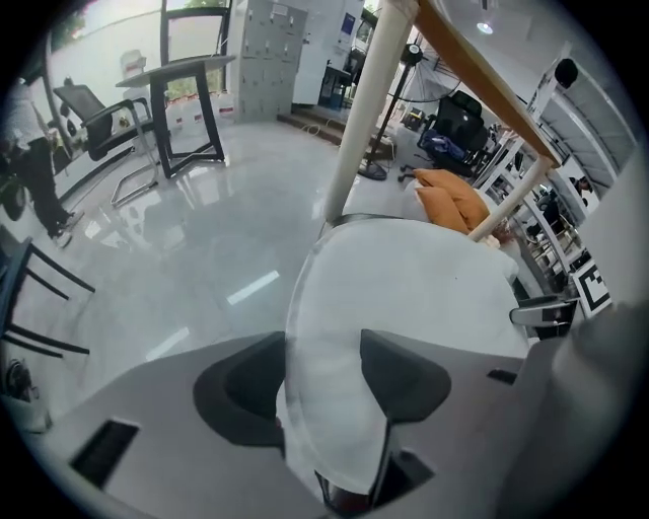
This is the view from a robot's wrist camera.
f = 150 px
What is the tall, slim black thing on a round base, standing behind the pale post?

A pedestal fan or similar stand

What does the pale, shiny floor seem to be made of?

It seems to be made of glossy tile or polished stone.

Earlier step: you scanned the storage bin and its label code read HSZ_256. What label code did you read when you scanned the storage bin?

HSZ_256

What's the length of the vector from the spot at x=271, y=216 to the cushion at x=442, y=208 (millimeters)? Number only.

884

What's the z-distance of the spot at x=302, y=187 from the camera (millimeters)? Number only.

992

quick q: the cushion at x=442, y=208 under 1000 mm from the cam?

Yes

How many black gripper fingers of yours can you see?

You can see two black gripper fingers.

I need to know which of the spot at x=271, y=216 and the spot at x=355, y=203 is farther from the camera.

spot at x=355, y=203

